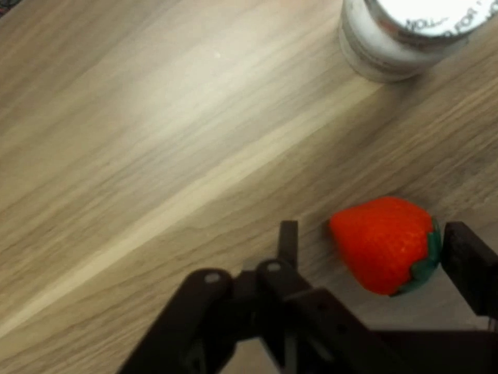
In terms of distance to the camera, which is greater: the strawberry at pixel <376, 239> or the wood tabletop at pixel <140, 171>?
It's the wood tabletop.
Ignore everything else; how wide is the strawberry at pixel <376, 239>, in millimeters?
Around 43 mm across.
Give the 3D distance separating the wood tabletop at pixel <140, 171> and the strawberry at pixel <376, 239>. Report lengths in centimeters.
About 12.4 cm.
